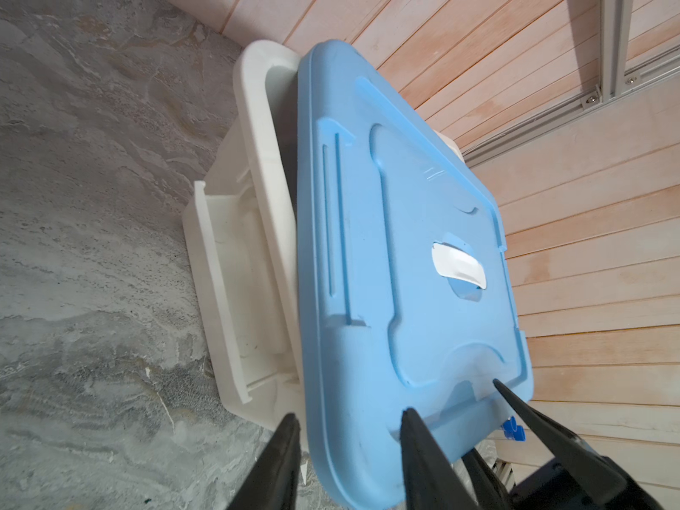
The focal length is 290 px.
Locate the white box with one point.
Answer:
(233, 247)

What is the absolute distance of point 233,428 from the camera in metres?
0.26

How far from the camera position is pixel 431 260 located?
0.662 feet

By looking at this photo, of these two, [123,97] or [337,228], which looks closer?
[337,228]

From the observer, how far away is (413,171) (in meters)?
0.21

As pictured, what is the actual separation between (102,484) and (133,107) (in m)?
0.28

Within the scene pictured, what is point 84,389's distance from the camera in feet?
0.66

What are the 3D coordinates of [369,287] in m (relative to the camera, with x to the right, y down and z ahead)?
(0.015, 0.016, 0.145)

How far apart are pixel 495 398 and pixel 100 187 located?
0.35 meters

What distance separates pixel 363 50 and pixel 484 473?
18.97 inches

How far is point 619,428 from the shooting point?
0.56 metres

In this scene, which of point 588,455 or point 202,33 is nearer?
point 588,455

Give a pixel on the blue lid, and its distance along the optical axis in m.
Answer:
(391, 221), 0.175 m

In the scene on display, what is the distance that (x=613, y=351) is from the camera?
57.4cm

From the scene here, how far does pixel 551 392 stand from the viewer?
64.1cm

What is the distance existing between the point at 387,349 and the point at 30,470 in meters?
0.23

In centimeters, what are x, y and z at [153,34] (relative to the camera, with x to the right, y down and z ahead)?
(-18.6, -20.6, 29.9)

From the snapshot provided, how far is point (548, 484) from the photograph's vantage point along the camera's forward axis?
7.96 inches

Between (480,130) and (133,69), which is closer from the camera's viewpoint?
(133,69)
